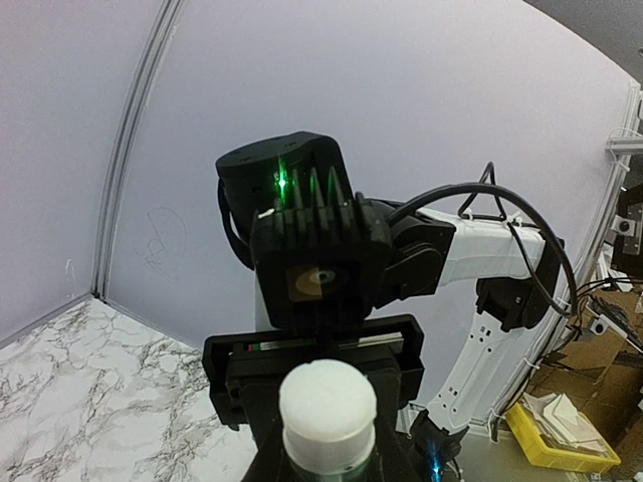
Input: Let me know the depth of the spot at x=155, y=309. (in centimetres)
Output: It's roughly 71.6 cm from the lens.
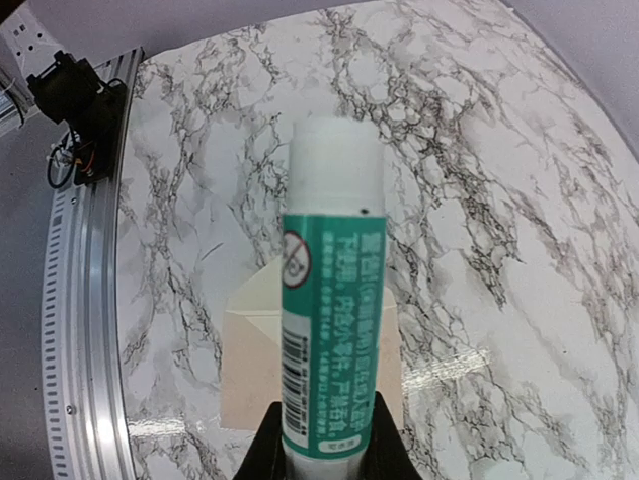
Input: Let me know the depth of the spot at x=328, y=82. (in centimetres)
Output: It's roughly 43.6 cm from the lens.
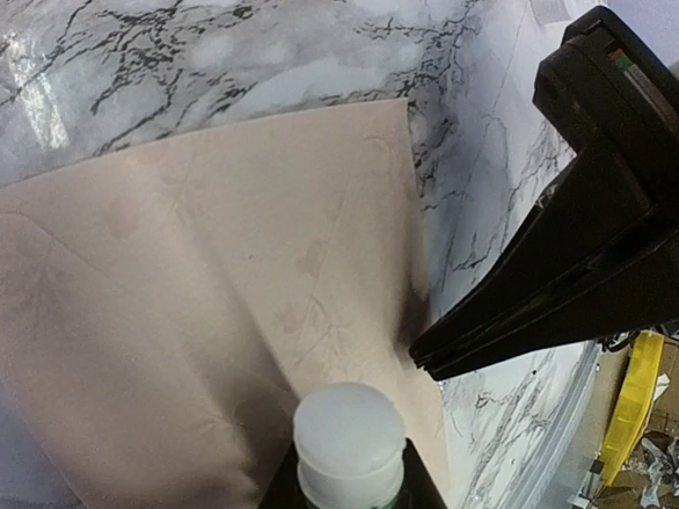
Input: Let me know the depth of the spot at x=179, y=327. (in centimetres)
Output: It's roughly 7.2 cm from the lens.
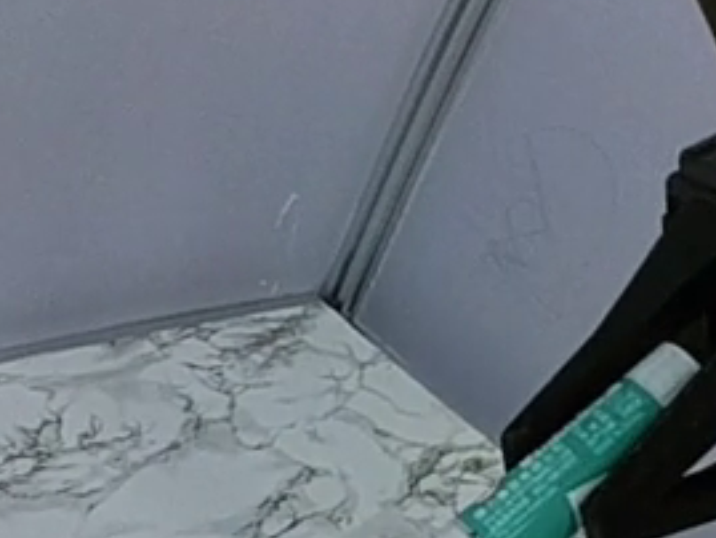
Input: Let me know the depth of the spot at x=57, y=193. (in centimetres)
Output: It's roughly 60.6 cm from the lens.
